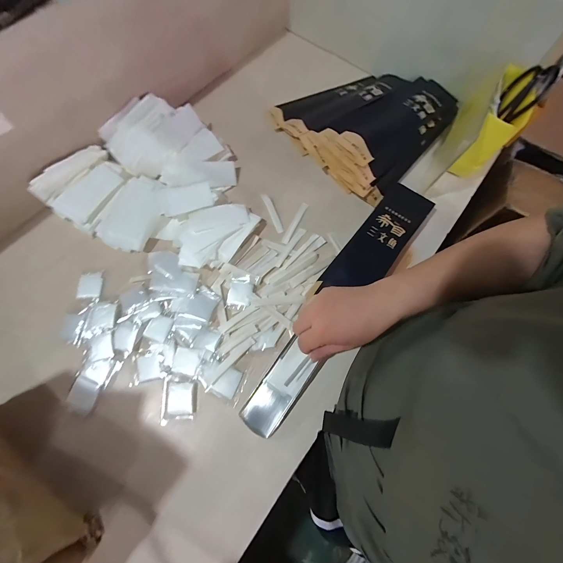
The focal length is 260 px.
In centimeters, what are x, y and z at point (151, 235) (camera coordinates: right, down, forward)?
(-22.7, -8.1, 46.2)

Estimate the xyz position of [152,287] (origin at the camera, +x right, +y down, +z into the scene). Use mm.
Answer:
(-213, 10, 433)

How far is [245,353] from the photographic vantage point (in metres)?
0.405

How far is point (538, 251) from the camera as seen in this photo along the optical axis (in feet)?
0.962

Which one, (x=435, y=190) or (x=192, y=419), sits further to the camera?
(x=435, y=190)

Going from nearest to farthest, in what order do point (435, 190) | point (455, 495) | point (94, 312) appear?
1. point (455, 495)
2. point (94, 312)
3. point (435, 190)

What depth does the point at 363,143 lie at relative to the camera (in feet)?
1.475

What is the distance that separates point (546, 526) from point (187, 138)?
2.021 feet

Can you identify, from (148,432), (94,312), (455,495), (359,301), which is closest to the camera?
(455,495)

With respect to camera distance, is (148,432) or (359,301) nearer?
(359,301)

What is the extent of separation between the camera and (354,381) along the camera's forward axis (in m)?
0.390

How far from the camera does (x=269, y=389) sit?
1.252 ft

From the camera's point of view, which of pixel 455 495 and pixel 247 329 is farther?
pixel 247 329

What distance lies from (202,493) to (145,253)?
37.2cm

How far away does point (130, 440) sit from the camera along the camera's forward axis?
37.0cm

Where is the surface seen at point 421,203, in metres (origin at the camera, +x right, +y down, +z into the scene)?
(0.246, -0.137, 0.463)

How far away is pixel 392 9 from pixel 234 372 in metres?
0.741

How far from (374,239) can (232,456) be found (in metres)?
0.391

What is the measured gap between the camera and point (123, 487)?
34.7 centimetres

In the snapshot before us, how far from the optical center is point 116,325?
16.32 inches

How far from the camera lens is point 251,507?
350 mm

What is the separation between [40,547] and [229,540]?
19.9 cm

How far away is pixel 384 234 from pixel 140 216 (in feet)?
1.345
